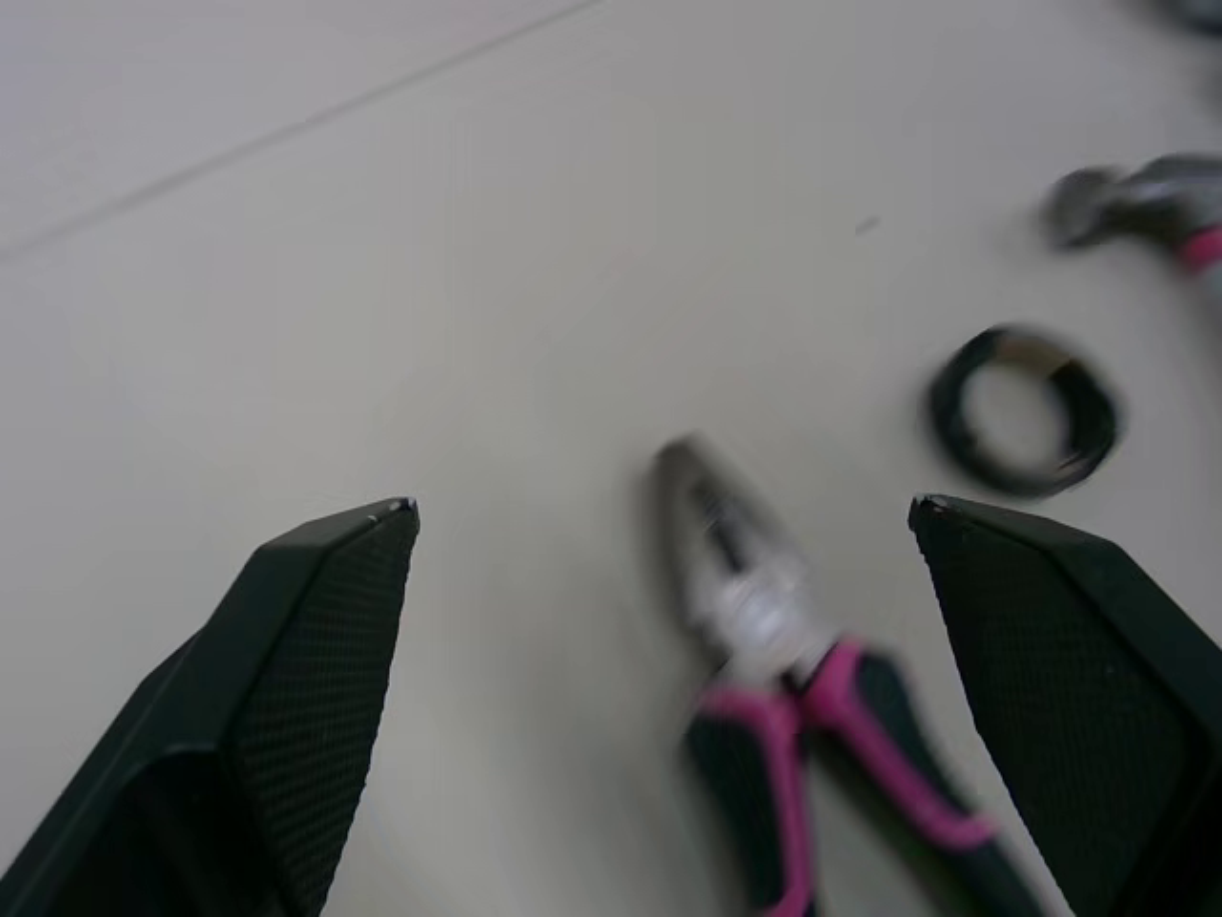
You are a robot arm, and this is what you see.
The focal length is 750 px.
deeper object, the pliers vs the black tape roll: the black tape roll
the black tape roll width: 1.6 inches
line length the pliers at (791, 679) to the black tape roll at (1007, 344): 4.1 inches
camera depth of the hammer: 7.5 inches
